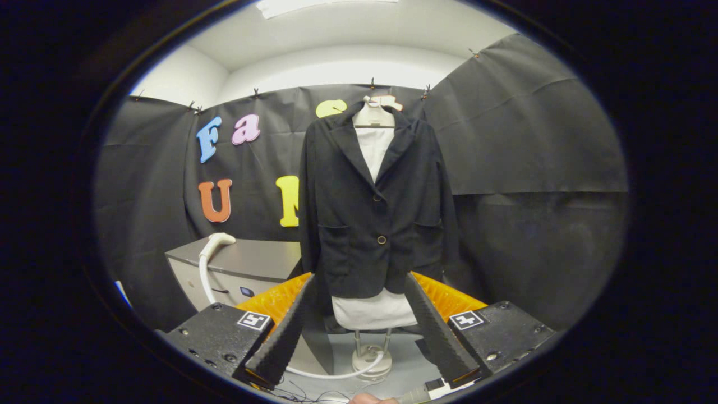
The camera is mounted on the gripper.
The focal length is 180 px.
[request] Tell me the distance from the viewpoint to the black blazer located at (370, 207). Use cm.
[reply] 46.7 cm
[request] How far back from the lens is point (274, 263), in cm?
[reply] 45.2 cm
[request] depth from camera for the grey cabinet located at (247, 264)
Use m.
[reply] 0.418 m
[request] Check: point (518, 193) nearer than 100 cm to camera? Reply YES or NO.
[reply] YES
